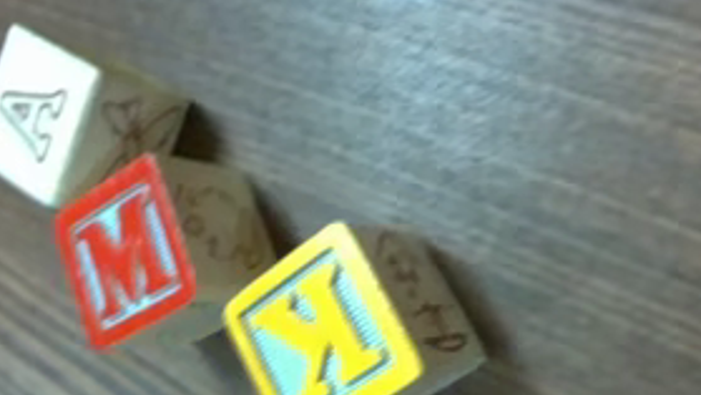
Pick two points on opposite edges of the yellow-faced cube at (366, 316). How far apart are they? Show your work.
Actual size ≈ 3.8 cm
Edges: (255, 381), (438, 276)
Apparent size = √((438 - 255)² + (381 - 276)²) = 211 px
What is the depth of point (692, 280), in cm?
13.6
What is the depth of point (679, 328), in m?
0.137
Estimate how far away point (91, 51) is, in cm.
20.0
